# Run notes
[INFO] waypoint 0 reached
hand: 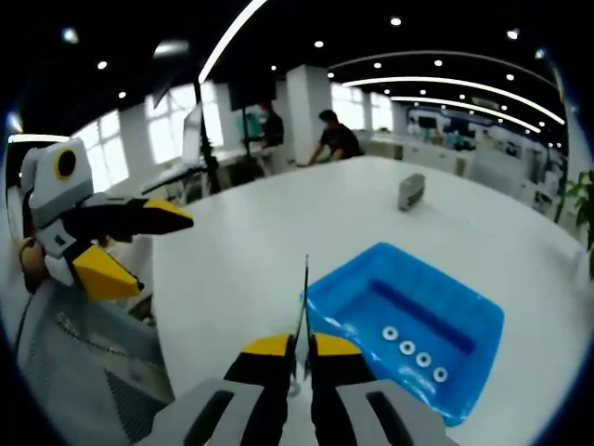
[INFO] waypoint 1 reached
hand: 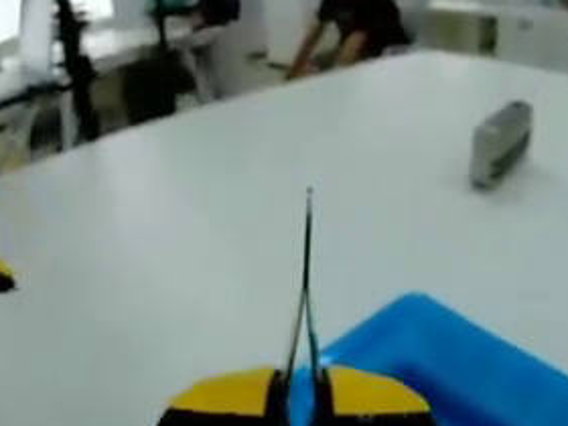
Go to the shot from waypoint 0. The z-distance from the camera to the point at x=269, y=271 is 273mm.
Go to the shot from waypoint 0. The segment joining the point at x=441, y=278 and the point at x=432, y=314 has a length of 44mm.
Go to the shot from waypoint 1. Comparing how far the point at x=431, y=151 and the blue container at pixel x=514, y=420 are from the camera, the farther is the point at x=431, y=151.
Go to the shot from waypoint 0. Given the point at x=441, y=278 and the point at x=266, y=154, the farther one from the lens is the point at x=266, y=154.
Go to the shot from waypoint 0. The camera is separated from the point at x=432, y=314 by 166mm.
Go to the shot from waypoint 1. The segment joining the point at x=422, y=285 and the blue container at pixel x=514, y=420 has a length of 139mm.
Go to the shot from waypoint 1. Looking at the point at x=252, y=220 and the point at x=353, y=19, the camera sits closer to the point at x=252, y=220.
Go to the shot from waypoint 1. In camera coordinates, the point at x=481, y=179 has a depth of 408mm.
